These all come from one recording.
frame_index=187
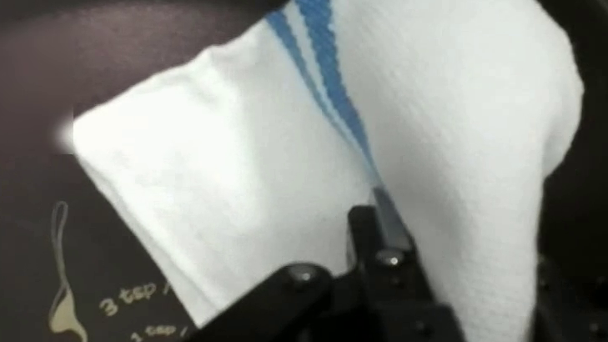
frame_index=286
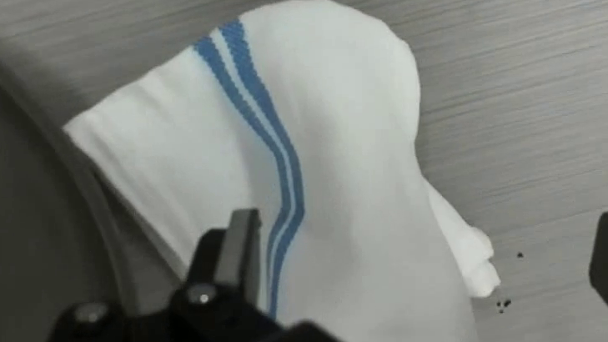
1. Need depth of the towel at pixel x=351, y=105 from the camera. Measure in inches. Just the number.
9.6
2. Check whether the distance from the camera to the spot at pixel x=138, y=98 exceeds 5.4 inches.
Yes.
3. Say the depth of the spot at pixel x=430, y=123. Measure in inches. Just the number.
11.0
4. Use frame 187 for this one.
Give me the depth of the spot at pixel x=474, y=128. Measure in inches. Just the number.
4.8
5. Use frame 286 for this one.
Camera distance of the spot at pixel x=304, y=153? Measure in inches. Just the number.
9.8
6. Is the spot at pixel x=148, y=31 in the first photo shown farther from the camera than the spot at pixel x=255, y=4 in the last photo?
No.
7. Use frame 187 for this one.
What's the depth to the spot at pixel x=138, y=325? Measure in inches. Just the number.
7.9
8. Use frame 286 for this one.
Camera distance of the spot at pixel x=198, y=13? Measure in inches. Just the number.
10.6
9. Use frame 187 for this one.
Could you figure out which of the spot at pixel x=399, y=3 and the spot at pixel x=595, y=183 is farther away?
spot at pixel x=595, y=183
